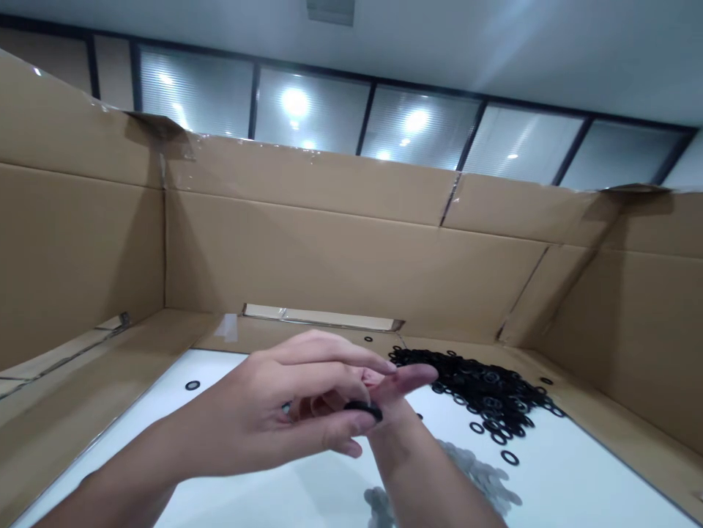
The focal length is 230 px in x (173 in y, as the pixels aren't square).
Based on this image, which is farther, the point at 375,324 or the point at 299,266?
the point at 375,324

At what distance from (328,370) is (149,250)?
2.243 ft

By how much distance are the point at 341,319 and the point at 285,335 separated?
8.23 inches

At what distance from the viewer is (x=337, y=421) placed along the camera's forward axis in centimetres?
12.8

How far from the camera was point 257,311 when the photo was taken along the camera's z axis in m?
0.718

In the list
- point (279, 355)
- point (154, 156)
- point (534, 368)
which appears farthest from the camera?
point (534, 368)

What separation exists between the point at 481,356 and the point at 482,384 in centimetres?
19.5

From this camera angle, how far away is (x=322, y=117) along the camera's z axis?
2.313 meters

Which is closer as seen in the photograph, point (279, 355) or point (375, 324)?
point (279, 355)

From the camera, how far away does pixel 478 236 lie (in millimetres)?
668

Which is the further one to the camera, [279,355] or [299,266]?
[299,266]

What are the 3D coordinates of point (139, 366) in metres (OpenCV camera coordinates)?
(-0.425, 0.272, 0.417)

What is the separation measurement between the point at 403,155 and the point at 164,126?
9.056 feet

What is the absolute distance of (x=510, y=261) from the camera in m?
0.701

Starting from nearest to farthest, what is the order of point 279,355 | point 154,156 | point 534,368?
point 279,355, point 154,156, point 534,368

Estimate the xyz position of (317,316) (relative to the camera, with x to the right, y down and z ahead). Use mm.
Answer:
(-117, 236, 767)

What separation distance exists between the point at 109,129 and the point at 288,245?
0.446 metres

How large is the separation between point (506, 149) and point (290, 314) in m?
4.119

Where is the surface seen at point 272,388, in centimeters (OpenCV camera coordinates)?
(-4.4, 9.0, 12.0)

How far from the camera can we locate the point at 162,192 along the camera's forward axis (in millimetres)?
548

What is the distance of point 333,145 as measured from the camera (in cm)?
238.7

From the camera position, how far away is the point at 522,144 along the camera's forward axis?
3086 mm

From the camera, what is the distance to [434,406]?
0.486m
